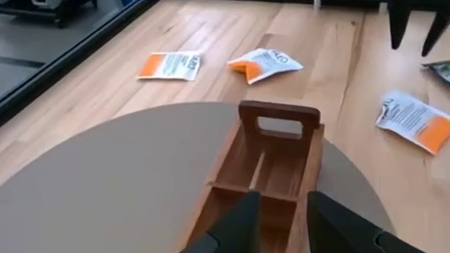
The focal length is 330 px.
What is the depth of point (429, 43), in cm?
30.8
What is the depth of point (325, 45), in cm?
46.7
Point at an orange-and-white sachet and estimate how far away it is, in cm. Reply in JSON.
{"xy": [410, 118], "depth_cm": 33.2}
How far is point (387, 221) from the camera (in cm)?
26.4
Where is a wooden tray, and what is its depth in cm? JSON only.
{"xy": [266, 163], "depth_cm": 30.5}
